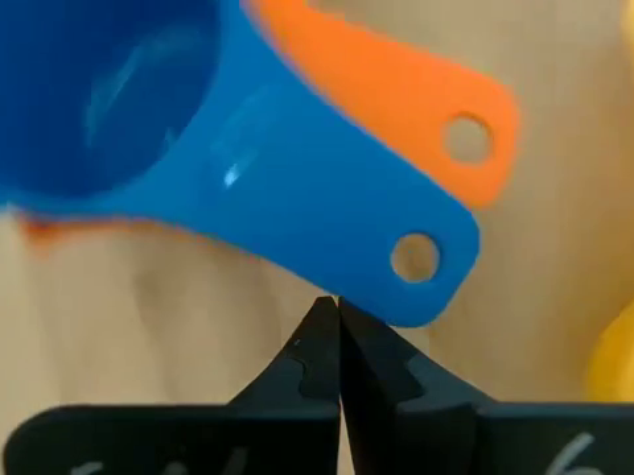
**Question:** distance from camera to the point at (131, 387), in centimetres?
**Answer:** 15.1 cm

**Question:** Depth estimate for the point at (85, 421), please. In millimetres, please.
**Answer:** 34 mm

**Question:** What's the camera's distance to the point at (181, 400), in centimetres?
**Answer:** 14.6 cm

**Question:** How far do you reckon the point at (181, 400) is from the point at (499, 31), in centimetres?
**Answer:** 15.9 cm

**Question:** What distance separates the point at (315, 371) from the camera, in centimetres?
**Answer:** 6.7 cm

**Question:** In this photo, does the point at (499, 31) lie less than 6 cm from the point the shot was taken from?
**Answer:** no

